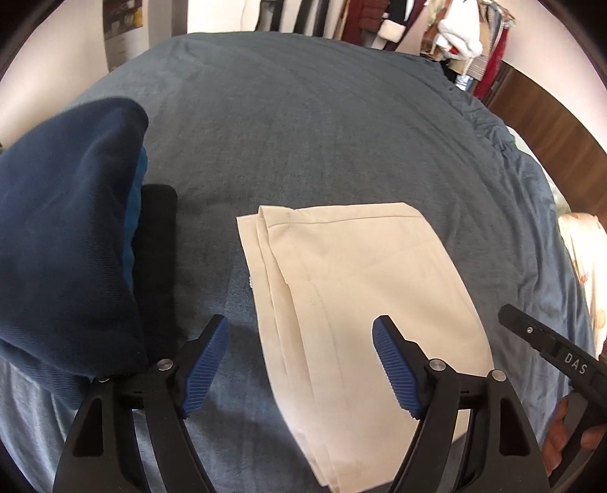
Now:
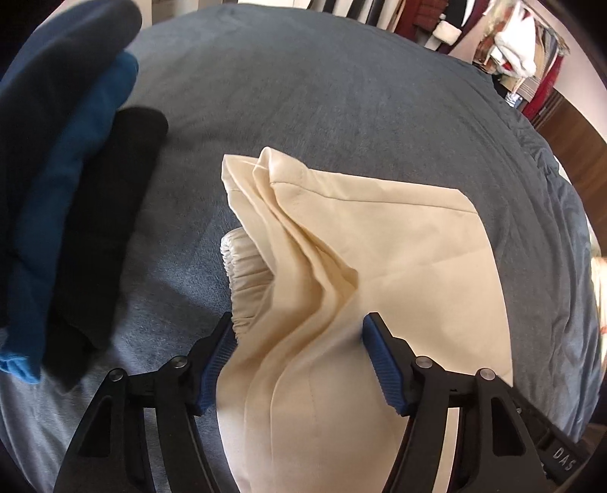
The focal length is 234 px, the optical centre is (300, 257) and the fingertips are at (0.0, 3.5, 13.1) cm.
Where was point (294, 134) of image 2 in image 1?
[276, 188]
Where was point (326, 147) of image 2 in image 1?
[301, 193]
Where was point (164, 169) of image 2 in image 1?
[185, 233]
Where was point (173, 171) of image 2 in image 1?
[194, 235]
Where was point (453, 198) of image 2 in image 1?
[402, 209]
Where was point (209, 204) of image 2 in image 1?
[229, 255]
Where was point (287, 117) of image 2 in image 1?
[267, 172]
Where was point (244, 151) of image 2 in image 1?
[242, 209]
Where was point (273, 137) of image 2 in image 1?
[261, 194]
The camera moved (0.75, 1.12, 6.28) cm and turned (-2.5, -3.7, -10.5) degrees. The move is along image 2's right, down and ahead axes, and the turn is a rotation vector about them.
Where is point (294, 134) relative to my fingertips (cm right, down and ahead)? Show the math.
Same point in image 1: (276, 188)
Lens distortion: too large to triangulate
Depth ≈ 15.5 cm
Right of the camera ≈ -0.4 cm
Down from the camera ≈ -9.1 cm
Offset = (right, down, depth) − fingertips = (-0.4, -9.1, 15.5) − (0.0, 3.5, 13.1) = (-0.4, -12.6, 2.4) cm
Between the fingers? no
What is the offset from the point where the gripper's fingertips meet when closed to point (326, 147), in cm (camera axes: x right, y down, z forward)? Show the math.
Same point in image 1: (301, 193)
Lens distortion: too large to triangulate
Depth ≈ 15.6 cm
Right of the camera ≈ 1.9 cm
Down from the camera ≈ -8.0 cm
Offset = (right, down, depth) − fingertips = (1.9, -8.0, 15.6) − (0.0, 3.5, 13.1) = (1.9, -11.5, 2.5) cm
Between the fingers? no
